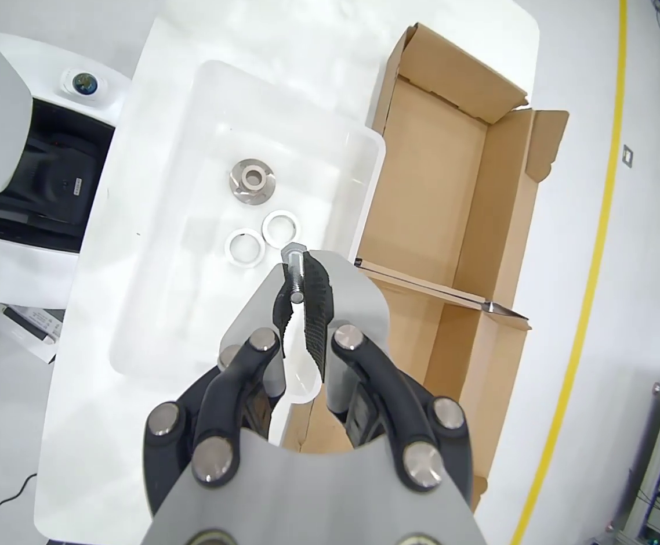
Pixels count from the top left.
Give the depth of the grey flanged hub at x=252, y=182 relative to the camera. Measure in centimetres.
Approximately 33.8 centimetres.
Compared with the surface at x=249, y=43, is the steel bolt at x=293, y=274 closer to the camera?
Yes.
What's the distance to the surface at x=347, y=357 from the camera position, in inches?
Approximately 3.2 inches.
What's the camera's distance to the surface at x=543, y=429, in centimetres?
Approximately 157.3 centimetres.
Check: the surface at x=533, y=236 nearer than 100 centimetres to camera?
No.
